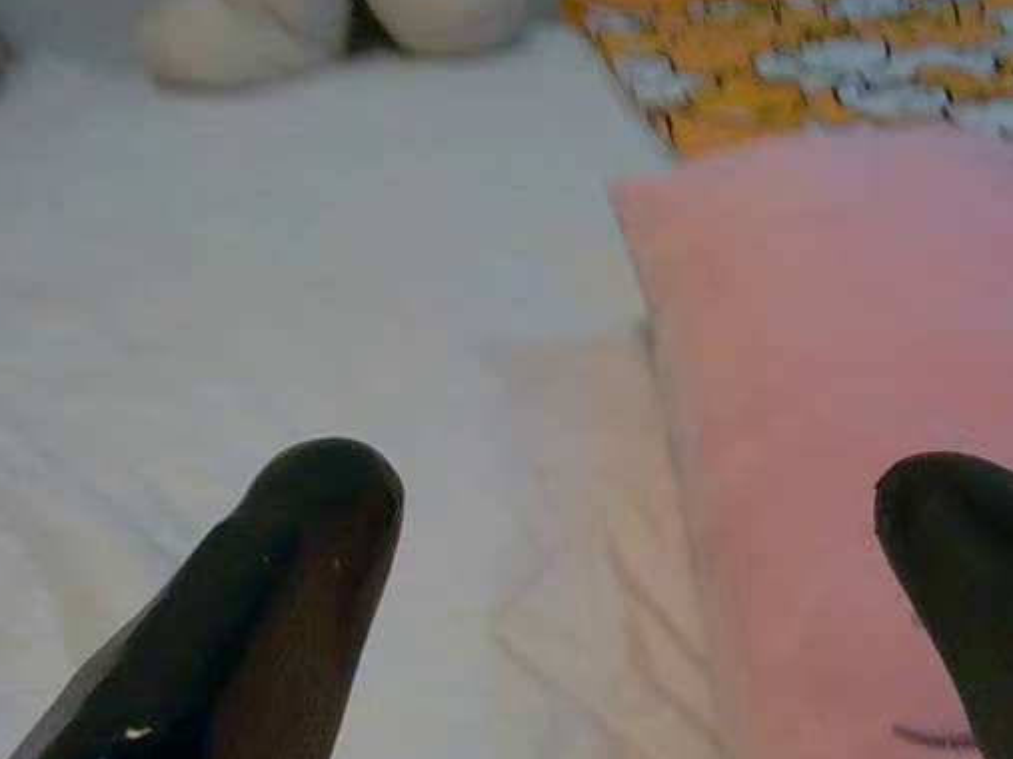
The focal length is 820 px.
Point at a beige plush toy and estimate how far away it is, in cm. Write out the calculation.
Pixel: (258, 14)
Endpoints: (146, 16), (524, 16)
Apparent size = 524 - 146 = 378 px
Physical size ~ 44.9 cm
Depth = focal length * physical size / apparent size = 820 * 44.9 / 378 = 97.4 cm
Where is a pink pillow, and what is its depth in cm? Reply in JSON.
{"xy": [870, 300], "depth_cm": 27.9}
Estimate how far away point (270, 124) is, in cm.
85.6
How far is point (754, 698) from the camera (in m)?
0.21
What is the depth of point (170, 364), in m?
0.52
